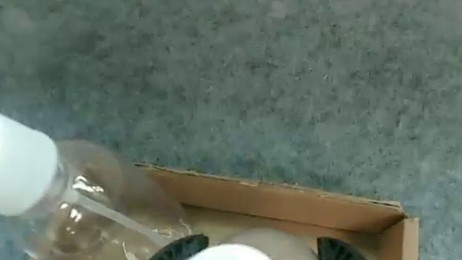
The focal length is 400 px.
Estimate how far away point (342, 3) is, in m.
0.238
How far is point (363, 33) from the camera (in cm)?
23.1
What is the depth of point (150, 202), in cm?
14.8
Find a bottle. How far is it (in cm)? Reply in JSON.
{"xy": [76, 197], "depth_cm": 11.4}
